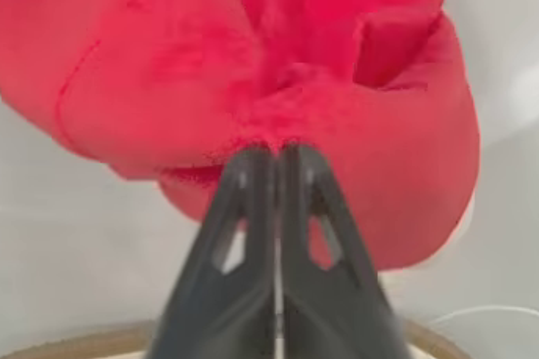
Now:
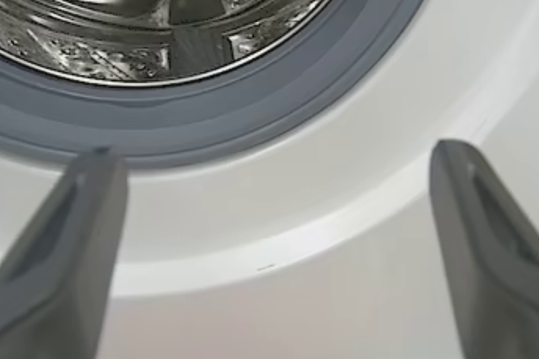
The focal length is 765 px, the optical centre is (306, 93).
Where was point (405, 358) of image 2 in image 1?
[478, 300]
